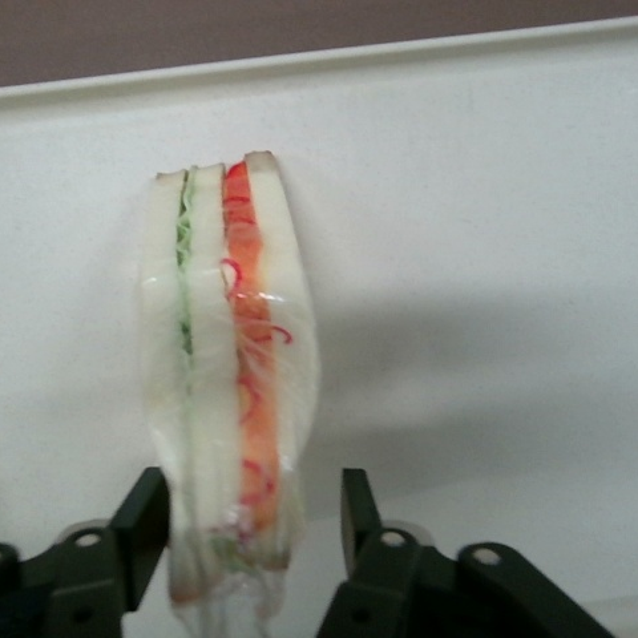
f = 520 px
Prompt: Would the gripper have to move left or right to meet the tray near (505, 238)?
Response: right

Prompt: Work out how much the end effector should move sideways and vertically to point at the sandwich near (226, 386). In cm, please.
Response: 1 cm left; 4 cm up

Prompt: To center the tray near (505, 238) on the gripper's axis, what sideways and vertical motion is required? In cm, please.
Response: 10 cm right; 8 cm up

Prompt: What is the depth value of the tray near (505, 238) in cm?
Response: 21 cm

